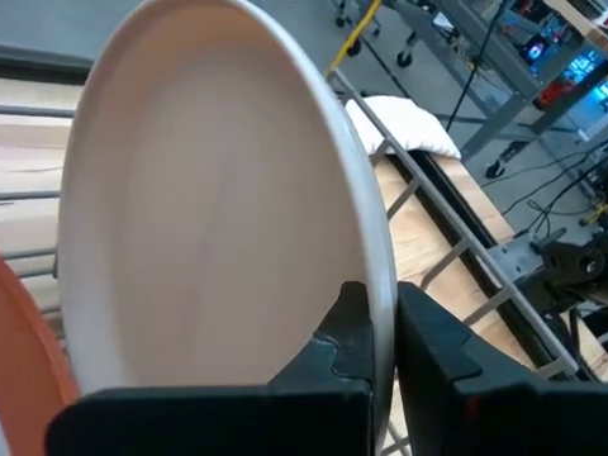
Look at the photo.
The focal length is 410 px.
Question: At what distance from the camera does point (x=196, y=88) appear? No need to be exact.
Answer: 16 centimetres

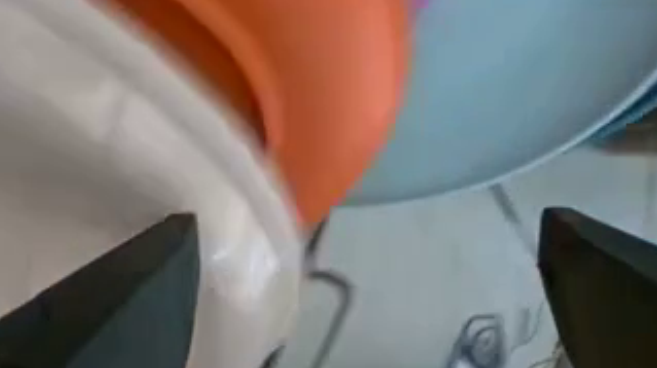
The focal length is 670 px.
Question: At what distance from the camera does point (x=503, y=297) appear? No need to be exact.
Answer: 262 centimetres

